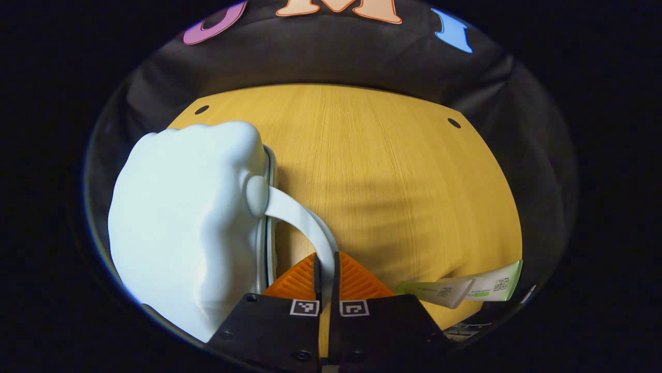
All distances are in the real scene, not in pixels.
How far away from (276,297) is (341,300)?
0.119 ft

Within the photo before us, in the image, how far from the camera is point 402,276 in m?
0.180

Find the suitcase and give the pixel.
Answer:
(186,223)

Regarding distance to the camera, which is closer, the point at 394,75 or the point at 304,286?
the point at 304,286

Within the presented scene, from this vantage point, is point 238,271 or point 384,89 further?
point 384,89

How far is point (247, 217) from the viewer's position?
12.6 cm

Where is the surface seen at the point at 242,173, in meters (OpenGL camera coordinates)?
(-0.074, 0.016, -0.126)

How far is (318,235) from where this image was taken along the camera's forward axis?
13.7 cm

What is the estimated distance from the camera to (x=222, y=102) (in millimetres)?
388

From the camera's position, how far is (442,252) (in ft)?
0.642

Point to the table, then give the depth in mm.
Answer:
(393, 181), 260 mm

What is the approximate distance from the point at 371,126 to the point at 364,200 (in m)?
0.198

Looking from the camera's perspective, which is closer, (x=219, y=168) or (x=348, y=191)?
(x=219, y=168)

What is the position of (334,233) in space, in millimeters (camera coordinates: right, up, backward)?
(5, -65, -210)

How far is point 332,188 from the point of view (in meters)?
0.247

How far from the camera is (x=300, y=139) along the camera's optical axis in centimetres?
29.9

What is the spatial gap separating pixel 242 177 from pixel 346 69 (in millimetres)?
469

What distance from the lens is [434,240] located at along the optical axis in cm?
20.7

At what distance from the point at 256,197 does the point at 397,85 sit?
1.789 ft
